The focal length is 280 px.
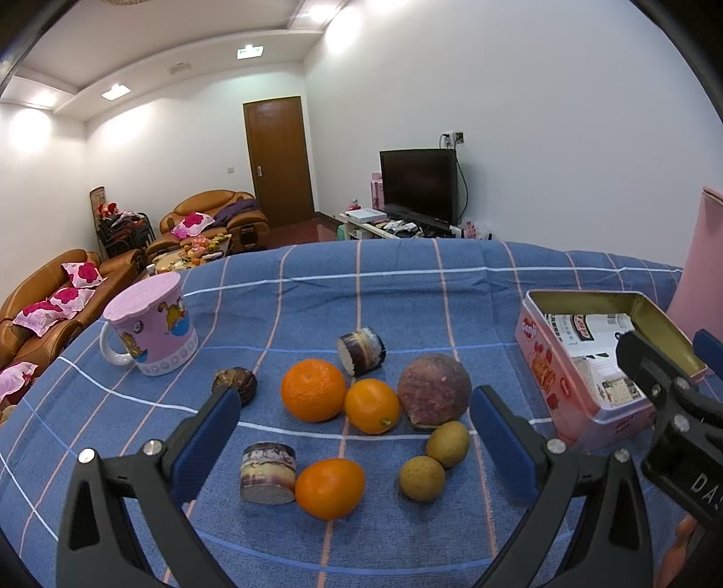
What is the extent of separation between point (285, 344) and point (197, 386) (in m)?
0.10

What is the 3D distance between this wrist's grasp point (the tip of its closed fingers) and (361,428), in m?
0.06

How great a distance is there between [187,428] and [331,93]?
3.67 meters

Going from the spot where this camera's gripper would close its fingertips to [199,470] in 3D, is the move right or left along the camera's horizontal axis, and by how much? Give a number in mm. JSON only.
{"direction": "left", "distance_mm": 48}

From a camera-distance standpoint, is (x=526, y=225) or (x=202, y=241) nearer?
(x=526, y=225)

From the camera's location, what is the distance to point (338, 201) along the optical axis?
3414 millimetres

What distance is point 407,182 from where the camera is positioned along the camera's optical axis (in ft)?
5.60

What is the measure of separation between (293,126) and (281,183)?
0.97 m

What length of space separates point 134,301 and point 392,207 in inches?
78.65

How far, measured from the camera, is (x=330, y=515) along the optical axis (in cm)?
11.3

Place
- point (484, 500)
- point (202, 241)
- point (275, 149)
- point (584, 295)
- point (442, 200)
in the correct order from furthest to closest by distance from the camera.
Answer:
point (275, 149)
point (202, 241)
point (442, 200)
point (584, 295)
point (484, 500)

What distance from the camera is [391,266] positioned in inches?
11.73

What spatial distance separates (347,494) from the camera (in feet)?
0.39

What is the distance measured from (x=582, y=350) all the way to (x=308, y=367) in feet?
0.87

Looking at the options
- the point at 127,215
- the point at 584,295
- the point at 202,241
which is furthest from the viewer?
the point at 127,215

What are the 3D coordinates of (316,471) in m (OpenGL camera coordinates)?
(-0.019, -0.084, -0.126)

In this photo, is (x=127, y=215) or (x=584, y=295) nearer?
(x=584, y=295)

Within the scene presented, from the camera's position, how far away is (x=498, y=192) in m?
1.23

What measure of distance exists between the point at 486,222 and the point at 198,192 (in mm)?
3834

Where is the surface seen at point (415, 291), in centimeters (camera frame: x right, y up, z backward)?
(6.5, 1.8, -28.3)

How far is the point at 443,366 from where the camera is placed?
0.16 m

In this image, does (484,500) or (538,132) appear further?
(538,132)

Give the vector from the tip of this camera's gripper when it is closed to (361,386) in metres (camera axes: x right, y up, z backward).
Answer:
(0.006, -0.017, -0.048)

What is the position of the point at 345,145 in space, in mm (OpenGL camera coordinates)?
(-85, 1845, -2744)

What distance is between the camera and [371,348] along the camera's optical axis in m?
0.22

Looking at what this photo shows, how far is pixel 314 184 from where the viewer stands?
411.4 cm

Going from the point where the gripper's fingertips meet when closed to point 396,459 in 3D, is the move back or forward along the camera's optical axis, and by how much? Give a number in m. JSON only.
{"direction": "forward", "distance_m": 0.026}
